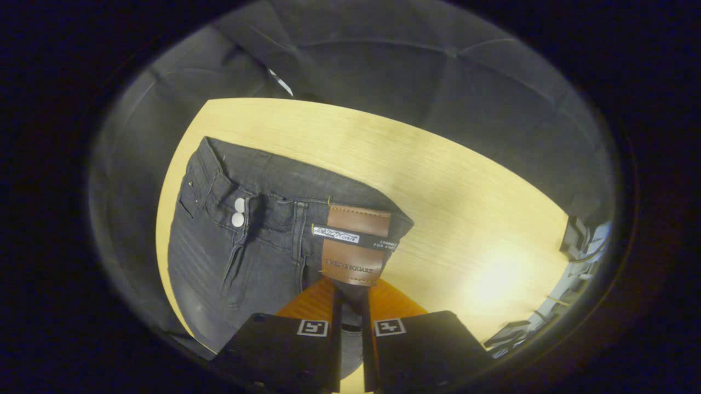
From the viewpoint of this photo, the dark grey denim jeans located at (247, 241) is 0.14 m away.
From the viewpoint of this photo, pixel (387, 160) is 0.14 m away.
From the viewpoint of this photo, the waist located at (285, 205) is 0.14 m away.
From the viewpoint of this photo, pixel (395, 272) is 0.13 m away.
